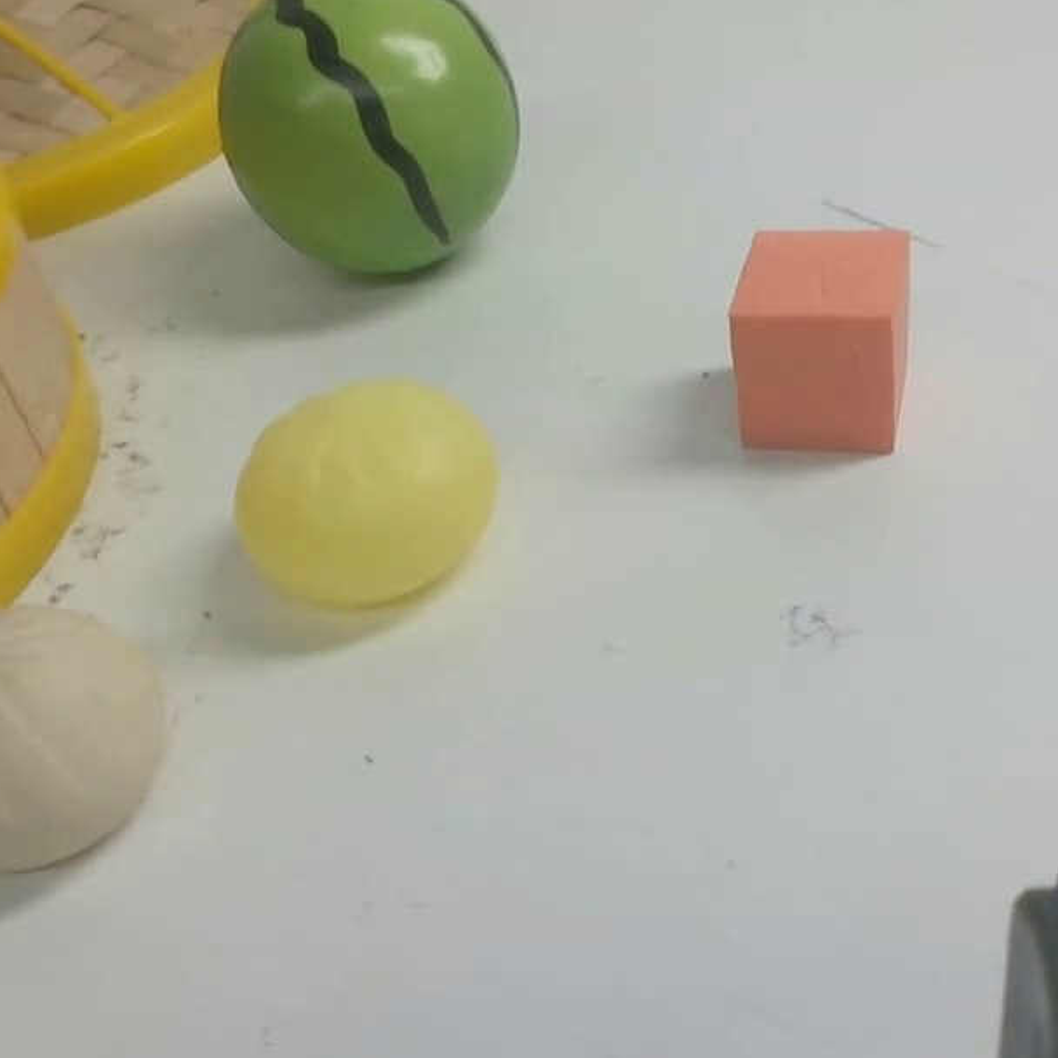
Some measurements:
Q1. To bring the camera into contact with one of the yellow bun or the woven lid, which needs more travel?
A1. The woven lid

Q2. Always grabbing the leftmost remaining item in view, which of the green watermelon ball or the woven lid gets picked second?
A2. The green watermelon ball

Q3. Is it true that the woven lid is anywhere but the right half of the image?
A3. Yes

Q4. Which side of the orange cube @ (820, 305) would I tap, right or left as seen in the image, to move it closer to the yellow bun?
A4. Right

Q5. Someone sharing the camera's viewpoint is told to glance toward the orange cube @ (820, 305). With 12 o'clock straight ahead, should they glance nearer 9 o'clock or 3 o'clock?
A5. 3 o'clock

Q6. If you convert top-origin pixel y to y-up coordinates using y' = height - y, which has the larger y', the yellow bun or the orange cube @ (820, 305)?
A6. The orange cube

